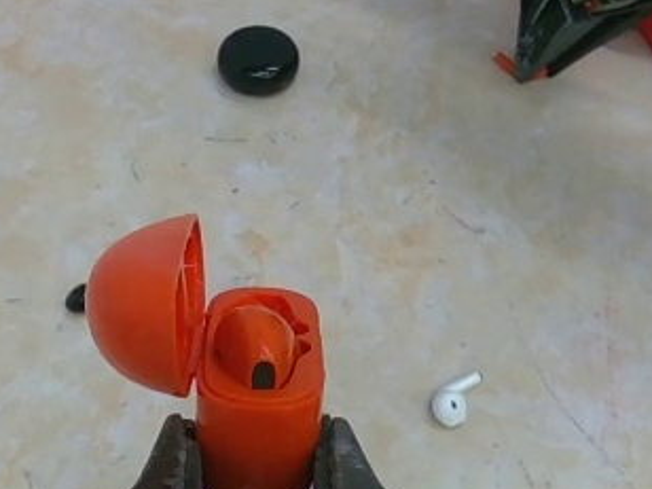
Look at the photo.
distance from the domed lid at (147, 288) to the orange charging case at (248, 348)? I need it in inches.

0.7 inches

need width of the domed lid
I need it in inches.

0.7 inches

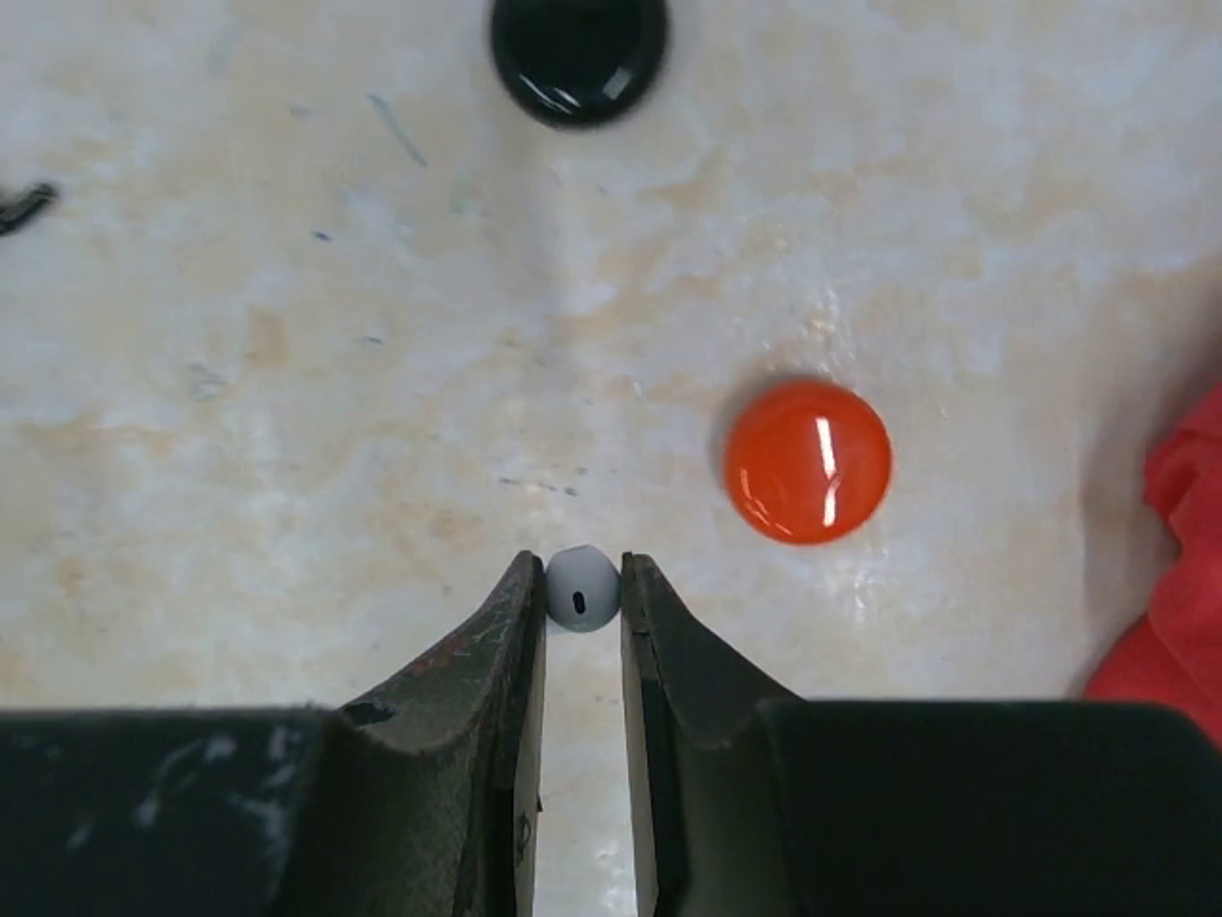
distance from the white earbud at (583, 581) to the orange disc at (808, 447)? I need it in inches.

3.9 inches

need width of the orange disc
I need it in inches.

1.9 inches

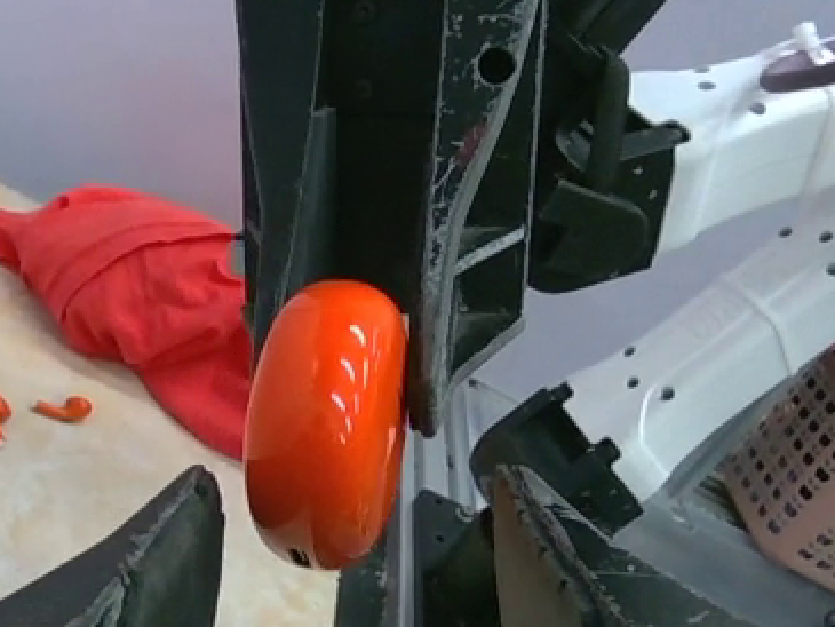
need width of the orange earbud at (328, 415)
I need it in inches.

1.0 inches

